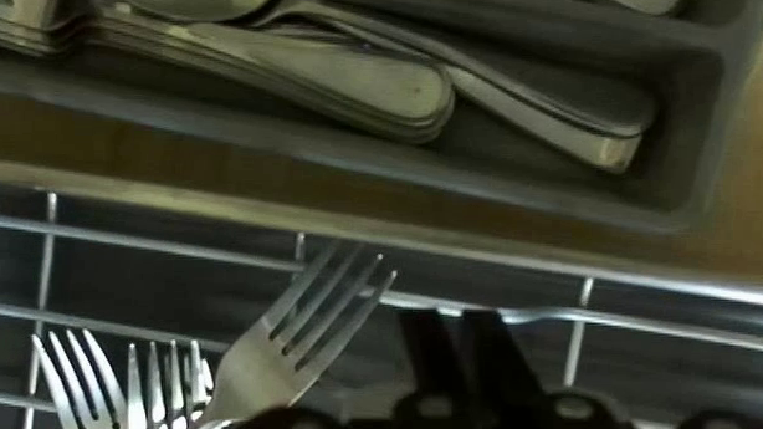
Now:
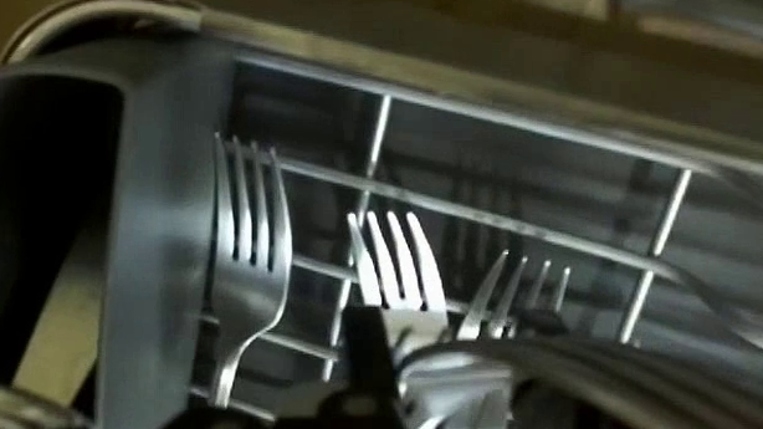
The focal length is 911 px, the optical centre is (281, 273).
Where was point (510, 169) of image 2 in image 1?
[162, 292]
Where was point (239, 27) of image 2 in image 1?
out of view
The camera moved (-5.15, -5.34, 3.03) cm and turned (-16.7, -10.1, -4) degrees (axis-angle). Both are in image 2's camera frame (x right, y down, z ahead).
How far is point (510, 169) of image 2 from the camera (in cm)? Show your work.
Match in image 1: (162, 292)
Lens distortion: small
With the camera's turn undone = (162, 292) rotated by (16.7, 10.1, 4) degrees = (331, 18)
Disparity in x = 331 - 510 = -179 px
Pixels from centre = 331 - 281 = 50 px
Depth = (focal length · move right - pixels from centre · move ahead) / disparity = (911 · (-5.15) - 50 · 3.03) / (-179) = (-4691.65 - 151.5) / (-179) = -4843.15 / (-179) = 27.1 cm
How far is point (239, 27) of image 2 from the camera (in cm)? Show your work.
Match in image 1: out of view, so can't triangulate
Estimated depth ≈ 20.7 cm
